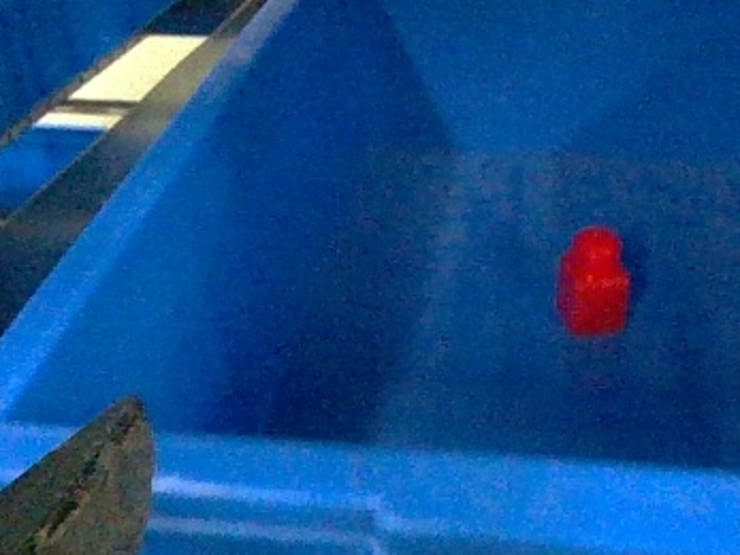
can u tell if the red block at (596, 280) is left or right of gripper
right

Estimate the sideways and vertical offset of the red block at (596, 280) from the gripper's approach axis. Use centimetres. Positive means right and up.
7.7, -18.7

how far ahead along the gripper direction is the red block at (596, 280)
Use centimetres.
32.1

